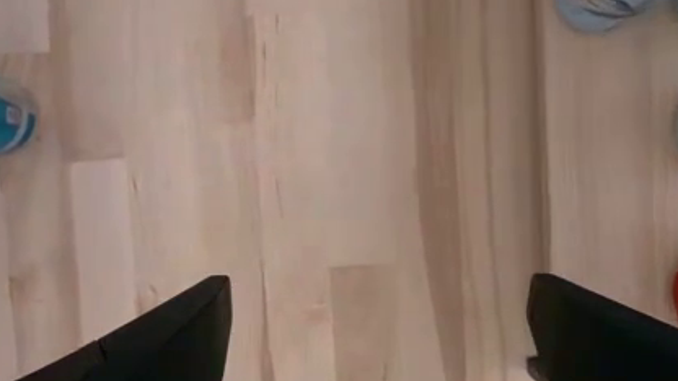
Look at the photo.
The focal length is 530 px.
Find the depth of the spot at (440, 284). I need it in cm. 37.3 centimeters.
Give me the range from the camera to the spot at (380, 90). I need it in cm. 36.8 centimeters.
Find the distance between the spot at (168, 100) and the camera. I need it in cm. 36.8 centimeters.
Estimate the camera's range to the spot at (217, 17). I need it in cm. 36.6 centimeters.
If I'm looking through this camera, how far away is the spot at (129, 337)? I need it in cm. 7.3 centimeters.
Taking 20 centimeters as the threshold, is the spot at (176, 350) beyond it from the camera? No.
what is distance between the spot at (168, 100) and the spot at (176, 350)
I need it in cm. 31.9 centimeters.
Give me the range from the camera to the spot at (2, 69). I need it in cm. 36.7 centimeters.
